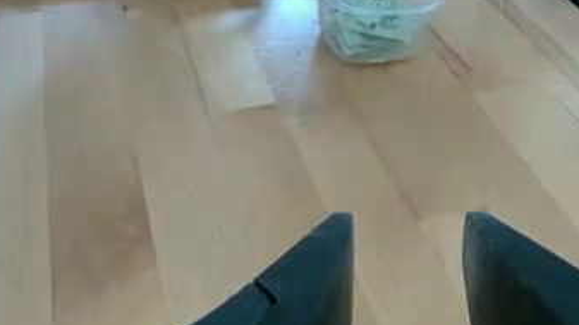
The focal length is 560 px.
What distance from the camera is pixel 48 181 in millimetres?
313

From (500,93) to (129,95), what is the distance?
10.32 inches

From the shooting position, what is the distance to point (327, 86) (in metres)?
0.39

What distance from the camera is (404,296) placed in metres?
0.28

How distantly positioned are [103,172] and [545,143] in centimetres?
28.3

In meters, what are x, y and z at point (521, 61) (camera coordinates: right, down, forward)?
(0.189, -0.082, 0.435)

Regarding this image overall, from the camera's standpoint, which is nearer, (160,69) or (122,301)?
(122,301)

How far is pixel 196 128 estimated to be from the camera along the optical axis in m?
0.35

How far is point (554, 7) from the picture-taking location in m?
0.50

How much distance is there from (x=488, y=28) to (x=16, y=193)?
37.7 centimetres

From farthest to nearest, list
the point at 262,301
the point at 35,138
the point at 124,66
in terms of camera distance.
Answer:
the point at 124,66 → the point at 35,138 → the point at 262,301

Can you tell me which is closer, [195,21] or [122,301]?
[122,301]

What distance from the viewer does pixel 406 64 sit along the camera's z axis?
41.8 cm

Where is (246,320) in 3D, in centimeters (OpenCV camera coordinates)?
(-0.5, 1.8, 6.5)

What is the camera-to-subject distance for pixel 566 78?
0.42 metres

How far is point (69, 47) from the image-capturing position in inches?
15.57

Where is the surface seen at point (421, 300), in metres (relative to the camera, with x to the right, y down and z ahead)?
(0.067, 0.069, 0.277)

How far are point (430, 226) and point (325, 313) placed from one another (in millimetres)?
250

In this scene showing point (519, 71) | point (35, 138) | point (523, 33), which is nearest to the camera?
point (35, 138)

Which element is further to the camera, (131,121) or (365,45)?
(365,45)

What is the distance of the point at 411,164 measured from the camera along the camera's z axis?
34.3 cm

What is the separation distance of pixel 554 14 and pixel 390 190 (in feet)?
0.96

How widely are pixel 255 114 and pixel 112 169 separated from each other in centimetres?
9.4
